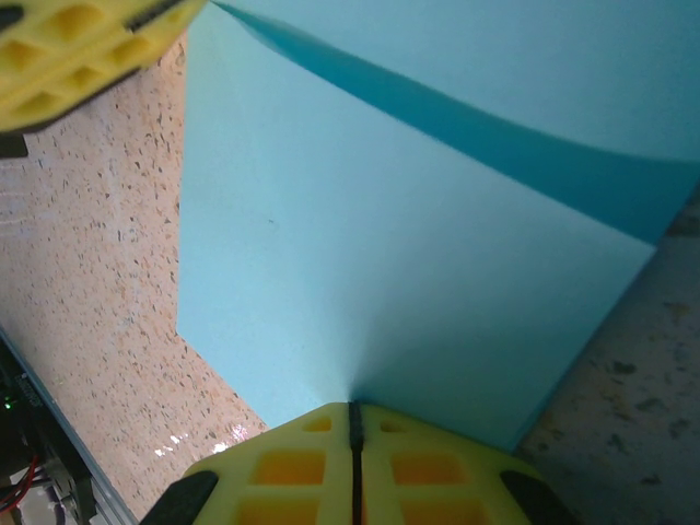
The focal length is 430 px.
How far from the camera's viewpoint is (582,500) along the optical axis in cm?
6.5

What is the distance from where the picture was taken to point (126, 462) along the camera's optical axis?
228mm

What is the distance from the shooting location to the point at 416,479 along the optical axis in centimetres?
7.0

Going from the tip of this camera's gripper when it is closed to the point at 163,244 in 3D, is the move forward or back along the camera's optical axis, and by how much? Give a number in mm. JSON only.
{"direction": "forward", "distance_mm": 39}

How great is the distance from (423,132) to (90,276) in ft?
0.57

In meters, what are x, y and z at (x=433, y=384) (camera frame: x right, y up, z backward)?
(0.015, -0.021, -0.077)

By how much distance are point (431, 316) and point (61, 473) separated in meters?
0.36

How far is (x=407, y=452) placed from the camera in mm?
69

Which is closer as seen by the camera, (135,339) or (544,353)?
(544,353)

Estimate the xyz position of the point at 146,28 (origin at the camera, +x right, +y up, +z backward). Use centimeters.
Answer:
(-4.2, 4.8, -8.6)

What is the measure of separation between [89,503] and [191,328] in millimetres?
274

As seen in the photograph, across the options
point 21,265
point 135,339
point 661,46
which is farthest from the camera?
point 21,265

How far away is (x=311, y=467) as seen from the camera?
2.75 inches

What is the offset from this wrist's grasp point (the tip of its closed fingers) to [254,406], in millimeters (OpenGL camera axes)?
(-29, -5, -29)

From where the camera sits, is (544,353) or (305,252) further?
(305,252)

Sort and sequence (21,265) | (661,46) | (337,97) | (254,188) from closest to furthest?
1. (661,46)
2. (337,97)
3. (254,188)
4. (21,265)

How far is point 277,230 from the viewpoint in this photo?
0.09 m

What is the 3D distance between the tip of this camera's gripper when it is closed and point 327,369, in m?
0.01

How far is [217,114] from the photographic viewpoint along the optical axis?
0.10 metres

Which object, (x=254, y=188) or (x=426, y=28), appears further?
(x=254, y=188)

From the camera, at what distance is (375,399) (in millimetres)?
88

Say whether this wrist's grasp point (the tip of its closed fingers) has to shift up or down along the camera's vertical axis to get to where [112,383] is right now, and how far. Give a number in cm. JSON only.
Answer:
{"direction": "down", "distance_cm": 2.2}

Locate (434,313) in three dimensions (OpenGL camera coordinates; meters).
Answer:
(0.014, -0.008, -0.073)

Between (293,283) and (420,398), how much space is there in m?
0.04

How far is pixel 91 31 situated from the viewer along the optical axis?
0.250ft

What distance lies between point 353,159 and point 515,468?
0.06 meters

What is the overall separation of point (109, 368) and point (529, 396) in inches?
7.83
